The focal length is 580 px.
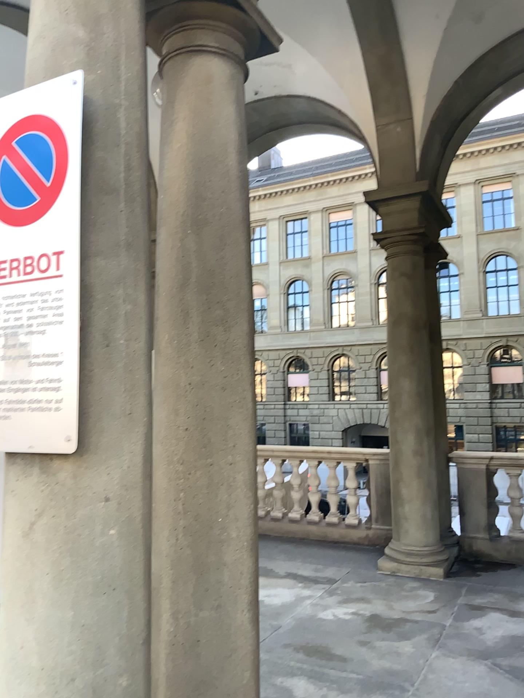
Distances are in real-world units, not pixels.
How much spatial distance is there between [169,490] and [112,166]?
111 centimetres

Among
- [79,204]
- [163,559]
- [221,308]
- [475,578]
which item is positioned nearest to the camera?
[79,204]

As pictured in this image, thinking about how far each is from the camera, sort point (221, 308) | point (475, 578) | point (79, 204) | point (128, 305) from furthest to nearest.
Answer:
point (475, 578), point (221, 308), point (128, 305), point (79, 204)

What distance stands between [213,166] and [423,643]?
314cm

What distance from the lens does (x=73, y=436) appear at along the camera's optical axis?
148cm

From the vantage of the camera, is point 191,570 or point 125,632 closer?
point 125,632

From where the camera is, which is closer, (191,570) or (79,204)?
(79,204)

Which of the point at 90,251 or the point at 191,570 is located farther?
the point at 191,570

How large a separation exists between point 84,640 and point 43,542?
271 millimetres

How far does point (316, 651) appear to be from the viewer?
11.6 feet

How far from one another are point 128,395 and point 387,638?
2.91 m

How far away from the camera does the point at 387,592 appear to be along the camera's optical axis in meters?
4.57

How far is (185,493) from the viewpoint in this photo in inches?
82.2

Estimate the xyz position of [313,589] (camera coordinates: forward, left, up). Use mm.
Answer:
(4672, -427, -1996)

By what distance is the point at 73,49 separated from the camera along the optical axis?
1.67m

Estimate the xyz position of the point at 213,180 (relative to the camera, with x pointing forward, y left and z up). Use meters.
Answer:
(2.27, 0.19, 0.63)

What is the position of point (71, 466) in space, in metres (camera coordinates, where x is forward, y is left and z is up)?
(1.53, 0.50, -0.33)

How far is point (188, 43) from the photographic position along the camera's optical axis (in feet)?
7.61

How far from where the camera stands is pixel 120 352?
5.44 feet

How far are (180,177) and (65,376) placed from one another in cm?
106

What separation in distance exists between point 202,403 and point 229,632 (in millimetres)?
828

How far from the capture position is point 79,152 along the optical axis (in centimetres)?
158

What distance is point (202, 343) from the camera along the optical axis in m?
2.17
